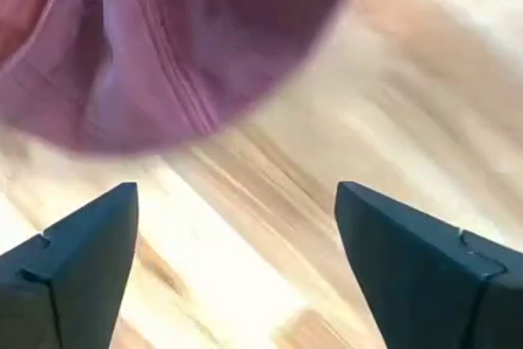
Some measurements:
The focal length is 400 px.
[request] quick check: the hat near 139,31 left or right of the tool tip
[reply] Left
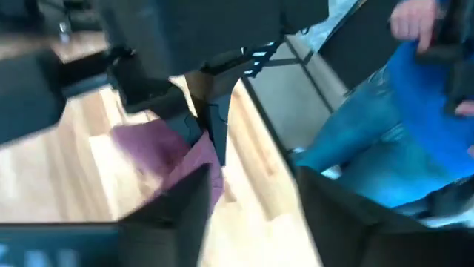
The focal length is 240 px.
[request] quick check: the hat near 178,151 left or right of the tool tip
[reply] Left
